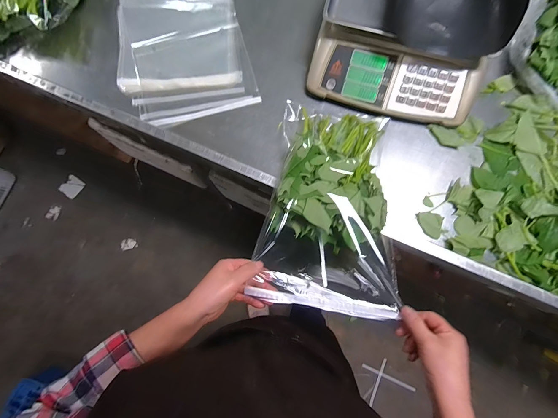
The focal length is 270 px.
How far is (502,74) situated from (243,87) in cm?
60.2

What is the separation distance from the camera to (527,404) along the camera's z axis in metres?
1.200

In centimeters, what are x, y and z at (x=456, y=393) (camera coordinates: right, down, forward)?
(21.5, 22.5, 33.0)

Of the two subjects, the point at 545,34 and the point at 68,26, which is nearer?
the point at 545,34

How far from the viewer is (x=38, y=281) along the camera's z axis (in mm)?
1206

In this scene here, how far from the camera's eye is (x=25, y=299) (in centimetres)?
118.6

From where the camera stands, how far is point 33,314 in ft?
3.862

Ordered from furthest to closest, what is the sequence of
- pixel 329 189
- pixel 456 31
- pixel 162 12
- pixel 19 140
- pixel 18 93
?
1. pixel 19 140
2. pixel 18 93
3. pixel 162 12
4. pixel 456 31
5. pixel 329 189

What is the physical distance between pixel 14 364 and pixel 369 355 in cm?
151.2

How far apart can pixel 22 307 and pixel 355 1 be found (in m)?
1.639

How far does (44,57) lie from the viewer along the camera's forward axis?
64.5 centimetres

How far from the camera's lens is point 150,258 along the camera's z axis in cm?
131.6

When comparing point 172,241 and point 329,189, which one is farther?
point 172,241

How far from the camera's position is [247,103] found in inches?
23.80

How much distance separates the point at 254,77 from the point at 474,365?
5.281 feet

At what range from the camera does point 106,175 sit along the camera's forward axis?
1.315 m

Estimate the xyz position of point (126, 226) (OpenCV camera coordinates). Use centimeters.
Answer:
(-72.9, 8.6, 129.8)

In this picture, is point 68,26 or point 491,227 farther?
point 68,26

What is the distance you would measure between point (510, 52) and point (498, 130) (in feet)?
0.667

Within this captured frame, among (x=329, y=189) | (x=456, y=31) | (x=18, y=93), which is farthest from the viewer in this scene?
(x=18, y=93)

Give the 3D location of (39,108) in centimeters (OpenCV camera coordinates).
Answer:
(-97.8, -40.9, 110.8)

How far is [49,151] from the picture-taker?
4.319ft

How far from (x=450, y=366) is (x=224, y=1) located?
83.3cm
